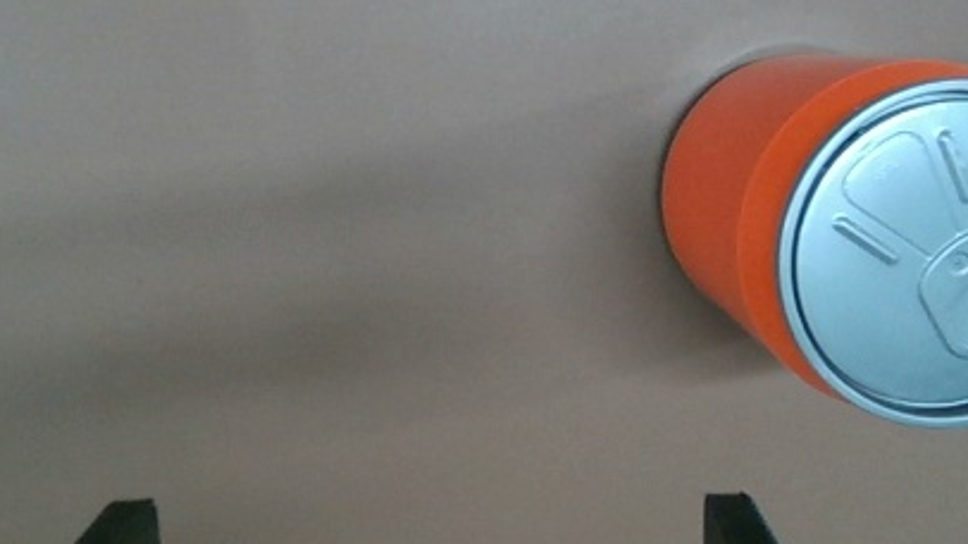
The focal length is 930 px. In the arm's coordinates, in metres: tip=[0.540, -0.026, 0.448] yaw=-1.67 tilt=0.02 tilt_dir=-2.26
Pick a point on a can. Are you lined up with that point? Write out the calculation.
Can: pixel (904, 223)
Spot straight below the gripper: (458, 175)
Gap right in the picture ~ 0.209 m
Gap up in the picture ~ 0.000 m
Picture right, in the arm's axes = (cos(yaw), sin(yaw)) = (cos(-1.67), sin(-1.67)) = (-0.099, -0.995)
Picture up, in the arm's axes = (-sin(yaw), cos(yaw)) = (0.995, -0.099)
Move = gap right * picture right + gap up * picture up = 0.209 * (-0.099, -0.995) + 0.000 * (0.995, -0.099) = (-0.021, -0.208) m
New position = tip + move = (0.540, -0.026) + (-0.021, -0.208) = (0.519, -0.234) m
Distance to move = sqrt((-0.021)**2 + (-0.208)**2) = 0.209 m
Lined up (within 0.02 m)? 0.209 >= 0.02, so no
